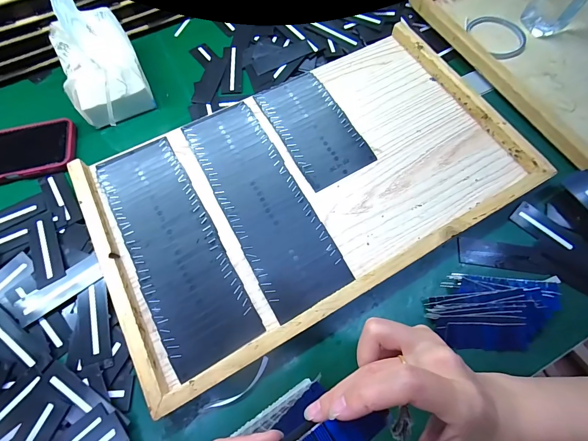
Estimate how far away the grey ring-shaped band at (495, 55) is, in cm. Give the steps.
Endpoints: (477, 17), (517, 56)
True size ≈ 8.3 cm
Apparent size = √((517 - 477)² + (56 - 17)²) = 56 px
Focal length ≈ 300 px
Depth = focal length · true size / apparent size = 300 · 8.3 / 56 = 44.5 cm
